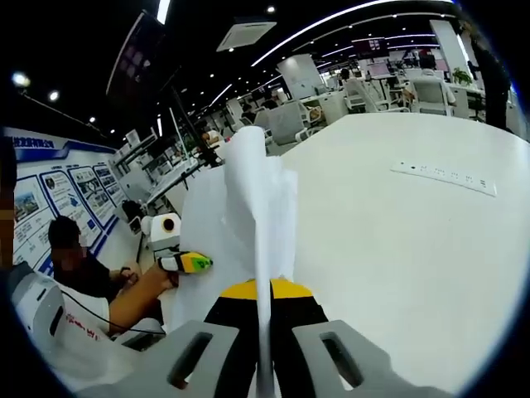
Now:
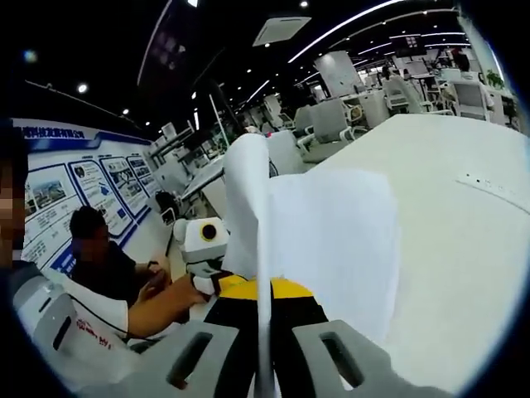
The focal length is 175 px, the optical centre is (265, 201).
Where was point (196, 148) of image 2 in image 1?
[159, 155]
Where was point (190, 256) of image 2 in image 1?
[156, 245]
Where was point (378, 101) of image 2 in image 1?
[337, 102]
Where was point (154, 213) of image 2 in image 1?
[122, 223]
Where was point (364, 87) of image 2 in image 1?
[326, 89]
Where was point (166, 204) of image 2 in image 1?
[133, 213]
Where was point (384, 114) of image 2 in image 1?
[344, 114]
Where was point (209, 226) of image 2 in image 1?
[168, 220]
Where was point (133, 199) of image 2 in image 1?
[101, 209]
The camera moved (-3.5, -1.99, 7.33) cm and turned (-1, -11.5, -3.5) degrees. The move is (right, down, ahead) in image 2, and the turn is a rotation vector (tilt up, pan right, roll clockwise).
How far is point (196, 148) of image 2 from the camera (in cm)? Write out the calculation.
In image 1: (159, 155)
Lens distortion: too large to triangulate
Estimated depth ~ 438.3 cm
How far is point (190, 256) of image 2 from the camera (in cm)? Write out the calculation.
In image 1: (156, 245)
Lens distortion: too large to triangulate
Estimated depth ~ 24.0 cm
